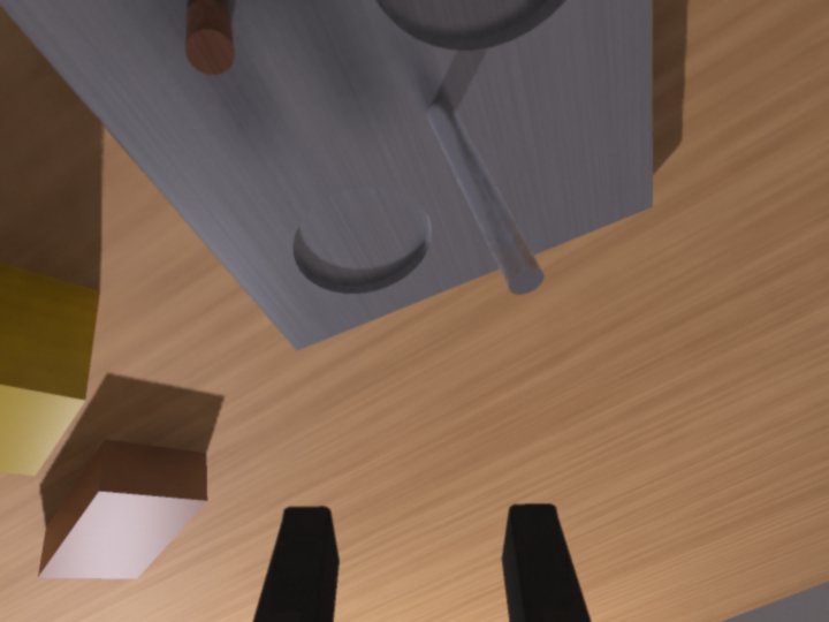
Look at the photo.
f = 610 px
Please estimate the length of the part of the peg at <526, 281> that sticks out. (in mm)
52 millimetres
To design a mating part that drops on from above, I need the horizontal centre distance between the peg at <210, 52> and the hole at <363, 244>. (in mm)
62 millimetres
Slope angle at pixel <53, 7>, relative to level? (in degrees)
0 deg
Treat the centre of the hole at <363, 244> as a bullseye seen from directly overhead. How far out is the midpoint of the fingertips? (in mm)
6 millimetres
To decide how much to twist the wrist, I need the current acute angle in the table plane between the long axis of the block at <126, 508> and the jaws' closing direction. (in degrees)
51 deg
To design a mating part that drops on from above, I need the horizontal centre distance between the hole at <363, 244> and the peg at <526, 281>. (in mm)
39 millimetres
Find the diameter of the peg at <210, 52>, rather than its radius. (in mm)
8 millimetres
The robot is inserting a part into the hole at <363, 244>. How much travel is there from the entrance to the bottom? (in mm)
3 millimetres
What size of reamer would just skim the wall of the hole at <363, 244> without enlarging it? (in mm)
35 millimetres
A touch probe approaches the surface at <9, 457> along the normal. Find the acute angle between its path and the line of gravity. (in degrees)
0 deg
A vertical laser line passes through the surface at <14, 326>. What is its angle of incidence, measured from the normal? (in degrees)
90 deg
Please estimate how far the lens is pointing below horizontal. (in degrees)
40 deg
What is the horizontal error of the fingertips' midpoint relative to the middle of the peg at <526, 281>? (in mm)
45 millimetres
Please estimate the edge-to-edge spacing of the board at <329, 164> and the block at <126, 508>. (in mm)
70 millimetres
